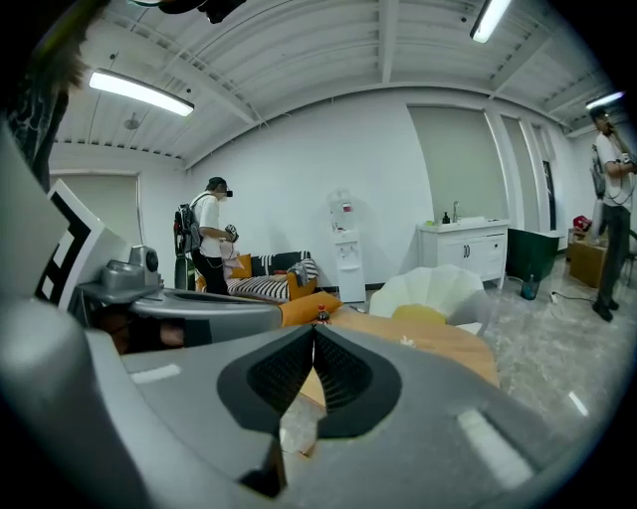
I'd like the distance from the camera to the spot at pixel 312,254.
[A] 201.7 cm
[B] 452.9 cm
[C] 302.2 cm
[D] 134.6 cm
[A] 201.7 cm

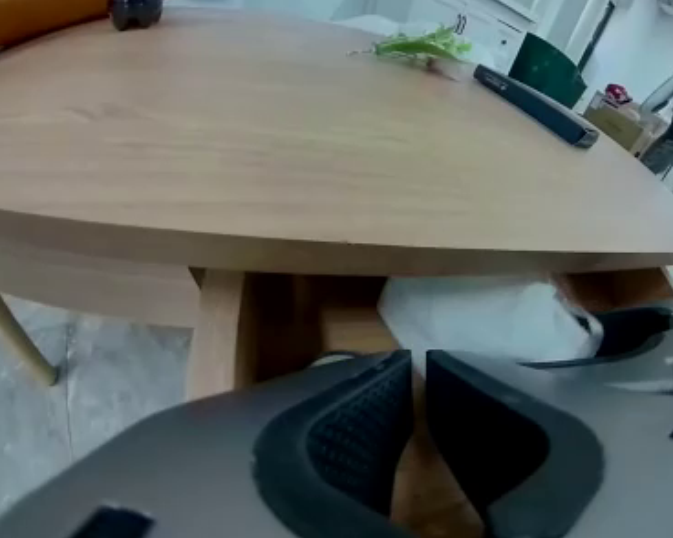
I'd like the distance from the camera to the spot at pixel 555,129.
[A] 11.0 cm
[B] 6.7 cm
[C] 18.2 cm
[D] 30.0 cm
[C] 18.2 cm

